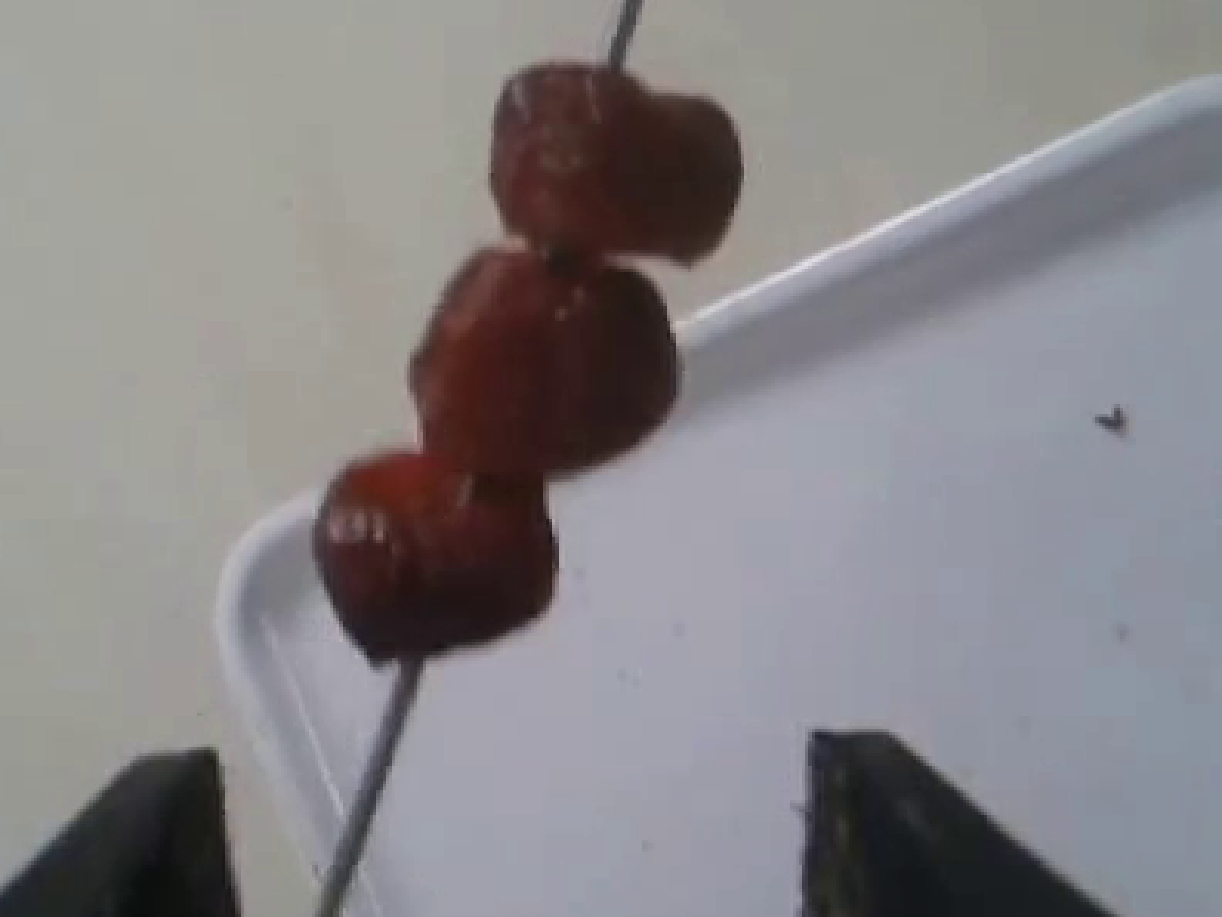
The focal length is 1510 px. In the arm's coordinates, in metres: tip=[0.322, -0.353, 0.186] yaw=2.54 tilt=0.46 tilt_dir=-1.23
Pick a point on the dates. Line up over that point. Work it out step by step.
Dates: pixel (544, 350)
Where the gripper would land: (869, 522)
Error right in the picture: about -0.012 m
Error up in the picture: about 0.039 m
Picture right, in the arm's axes = (cos(yaw), sin(yaw)) = (cos(2.54), sin(2.54)) = (-0.824, 0.566)
Picture up, in the arm's axes = (-sin(yaw), cos(yaw)) = (-0.566, -0.824)
Move = error right * picture right + error up * picture up = -0.012 * (-0.824, 0.566) + 0.039 * (-0.566, -0.824) = (-0.012, -0.039) m
New position = tip + move = (0.322, -0.353) + (-0.012, -0.039) = (0.310, -0.392) m
Distance to move = sqrt((-0.012)^2 + (-0.039)^2) = 0.041 m
Lined up to begin with (within 0.02 m)? 0.041 >= 0.02, so no
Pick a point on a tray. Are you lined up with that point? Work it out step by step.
Tray: pixel (1050, 702)
Where the gripper would land: (869, 522)
Error right in the picture: about 0.035 m
Error up in the picture: about -0.033 m
Picture right, in the arm's axes = (cos(yaw), sin(yaw)) = (cos(2.54), sin(2.54)) = (-0.824, 0.566)
Picture up, in the arm's axes = (-sin(yaw), cos(yaw)) = (-0.566, -0.824)
Move = error right * picture right + error up * picture up = 0.035 * (-0.824, 0.566) + (-0.033) * (-0.566, -0.824) = (-0.010, 0.047) m
New position = tip + move = (0.322, -0.353) + (-0.010, 0.047) = (0.312, -0.306) m
Distance to move = sqrt((-0.010)^2 + 0.047^2) = 0.048 m
Lined up (within 0.02 m)? 0.048 >= 0.02, so no
